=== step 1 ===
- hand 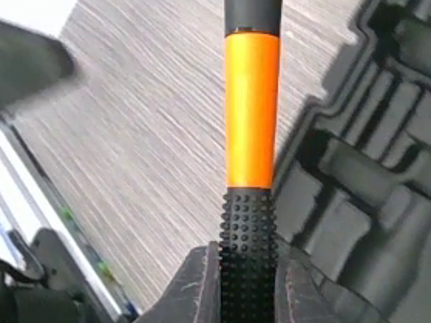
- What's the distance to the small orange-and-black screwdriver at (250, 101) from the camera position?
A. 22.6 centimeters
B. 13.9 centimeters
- B.
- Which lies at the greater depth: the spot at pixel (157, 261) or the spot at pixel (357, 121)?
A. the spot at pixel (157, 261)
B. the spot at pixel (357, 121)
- A.
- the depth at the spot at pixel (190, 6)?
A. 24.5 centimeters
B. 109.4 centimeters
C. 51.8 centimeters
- C.
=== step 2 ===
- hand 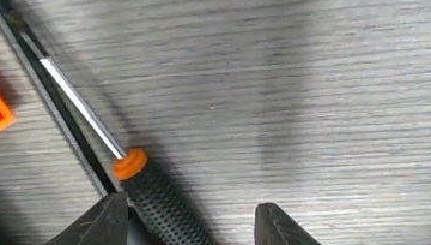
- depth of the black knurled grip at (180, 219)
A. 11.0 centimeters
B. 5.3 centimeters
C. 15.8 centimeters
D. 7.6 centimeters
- C.
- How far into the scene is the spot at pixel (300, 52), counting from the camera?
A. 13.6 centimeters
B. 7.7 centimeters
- A.
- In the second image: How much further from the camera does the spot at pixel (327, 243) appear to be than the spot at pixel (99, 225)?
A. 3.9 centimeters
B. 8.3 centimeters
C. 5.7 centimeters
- C.
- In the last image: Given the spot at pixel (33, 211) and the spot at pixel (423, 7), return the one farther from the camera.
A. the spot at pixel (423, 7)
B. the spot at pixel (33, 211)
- B.
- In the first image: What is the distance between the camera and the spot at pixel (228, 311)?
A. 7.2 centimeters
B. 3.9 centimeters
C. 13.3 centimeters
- C.
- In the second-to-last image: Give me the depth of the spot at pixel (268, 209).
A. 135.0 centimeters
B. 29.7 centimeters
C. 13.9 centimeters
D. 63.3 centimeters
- C.
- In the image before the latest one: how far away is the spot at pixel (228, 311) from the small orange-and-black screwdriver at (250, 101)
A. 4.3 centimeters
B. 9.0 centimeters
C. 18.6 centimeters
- A.
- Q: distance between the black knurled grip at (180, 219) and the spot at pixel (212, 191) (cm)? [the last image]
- 1.4 centimeters.
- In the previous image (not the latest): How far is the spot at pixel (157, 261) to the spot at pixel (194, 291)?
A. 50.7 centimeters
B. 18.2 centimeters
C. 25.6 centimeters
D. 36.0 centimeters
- D.
